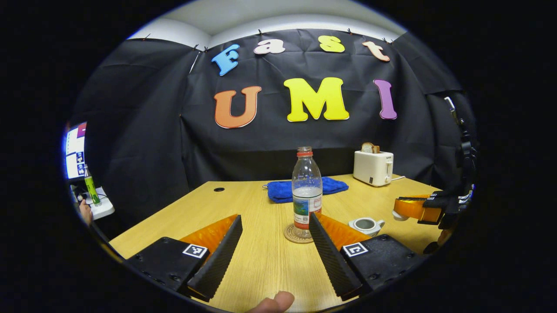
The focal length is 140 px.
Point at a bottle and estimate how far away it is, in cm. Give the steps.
Location: (306, 174)
Edges: (292, 192), (322, 192)
Span in the image = 322 - 292 = 30 px
Real span ≈ 5.5 cm
Distance from the camera = focal length × real span / span in the image = 140 × 5.5 / 30 = 25.7 cm
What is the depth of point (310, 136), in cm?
68.1
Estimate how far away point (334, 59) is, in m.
0.61
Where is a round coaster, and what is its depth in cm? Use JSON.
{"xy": [300, 240], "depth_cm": 23.7}
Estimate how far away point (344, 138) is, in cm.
66.5
